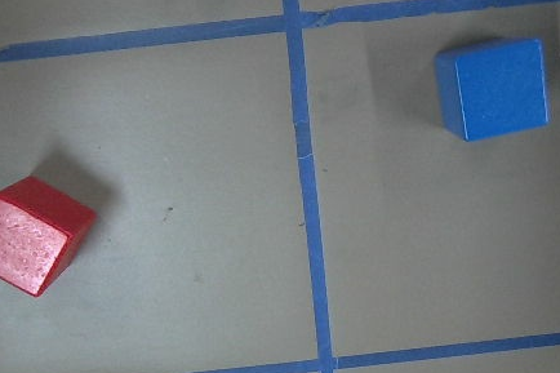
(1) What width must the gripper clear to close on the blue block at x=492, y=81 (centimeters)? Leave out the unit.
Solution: 6.1
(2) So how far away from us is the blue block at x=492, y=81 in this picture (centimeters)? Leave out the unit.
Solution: 33.4
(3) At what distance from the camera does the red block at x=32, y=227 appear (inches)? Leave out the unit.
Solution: 14.0
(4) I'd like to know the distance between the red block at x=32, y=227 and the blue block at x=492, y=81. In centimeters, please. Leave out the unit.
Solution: 27.8
